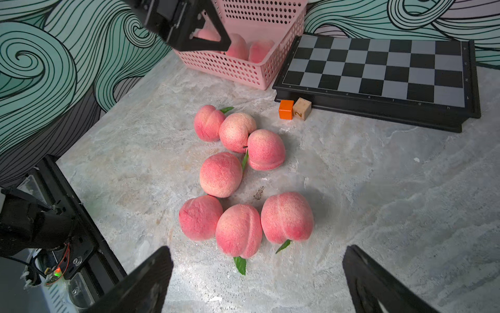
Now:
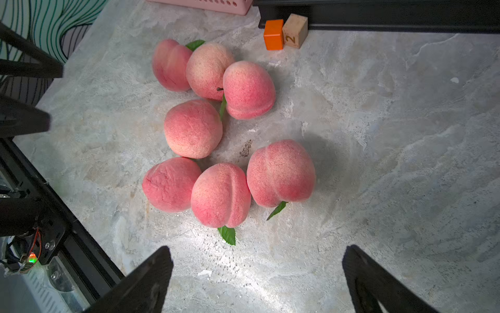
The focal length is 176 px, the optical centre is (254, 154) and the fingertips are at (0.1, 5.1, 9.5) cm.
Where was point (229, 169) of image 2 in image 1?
[248, 210]
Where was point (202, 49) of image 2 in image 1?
[235, 117]
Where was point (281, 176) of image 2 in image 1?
[288, 220]
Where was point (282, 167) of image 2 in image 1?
[289, 212]
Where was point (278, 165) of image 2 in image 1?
[286, 211]
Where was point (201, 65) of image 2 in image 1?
[233, 128]
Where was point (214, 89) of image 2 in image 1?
[240, 146]
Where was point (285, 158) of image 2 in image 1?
[291, 206]
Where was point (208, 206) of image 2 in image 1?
[231, 238]
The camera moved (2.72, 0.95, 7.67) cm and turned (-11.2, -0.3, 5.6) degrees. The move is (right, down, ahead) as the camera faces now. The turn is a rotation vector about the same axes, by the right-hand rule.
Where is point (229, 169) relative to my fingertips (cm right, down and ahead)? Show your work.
Match in image 1: (248, 210)
Lens distortion: small
With the camera's turn undone = (248, 210) rotated by (11.2, 0.3, -5.6) degrees = (253, 174)
Parallax in x = 253 − 229 = 24 px
Pixels from centre = 253 − 254 = -1 px
Depth = (focal length × move right − pixels from centre × move ahead) / parallax = (176 × 2.72 − (-1) × 7.67) / 24 = (478.72 − (-7.67)) / 24 = 486.39 / 24 = 20.3 cm
Right of the camera = (x − centre x) × depth / focal length = (229 − 254) × 20.3 / 176 = -2.9 cm
Down from the camera = (y − centre y) × depth / focal length = (169 − 154) × 20.3 / 176 = 1.7 cm
From the fingertips = (right, down, depth) − fingertips = (-2.9, 1.7, 20.3) − (0.1, 5.1, 9.5) = (-3.0, -3.4, 10.8) cm
Between the fingers? no
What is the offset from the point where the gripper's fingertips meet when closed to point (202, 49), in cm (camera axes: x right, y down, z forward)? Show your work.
Match in image 1: (235, 117)
Lens distortion: small, but non-square pixels can throw off triangulation
Depth by eye ≈ 25.3 cm
Right of the camera ≈ -7.5 cm
Down from the camera ≈ -14.2 cm
From the fingertips = (right, down, depth) − fingertips = (-7.5, -14.2, 25.3) − (0.1, 5.1, 9.5) = (-7.6, -19.3, 15.8) cm
Between the fingers? no
